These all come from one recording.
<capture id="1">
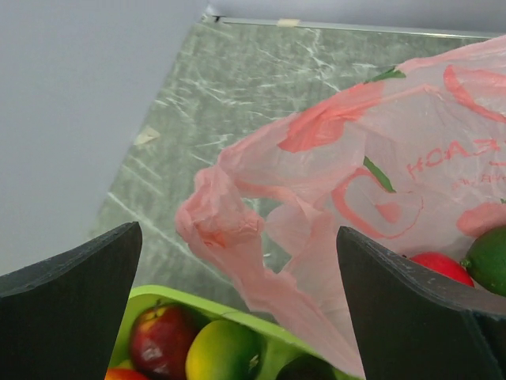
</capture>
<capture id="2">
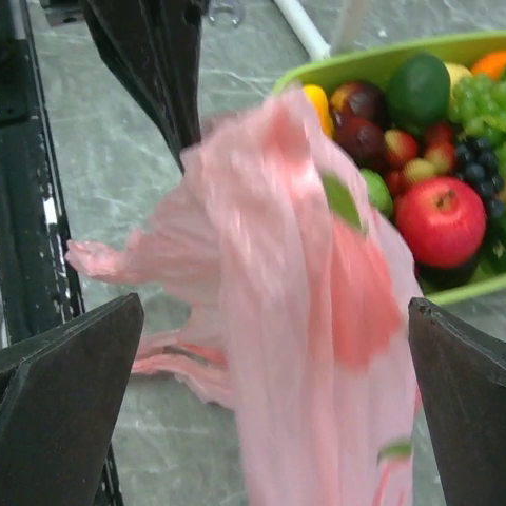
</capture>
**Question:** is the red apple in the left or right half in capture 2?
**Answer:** Right

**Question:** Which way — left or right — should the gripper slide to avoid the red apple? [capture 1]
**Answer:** Right

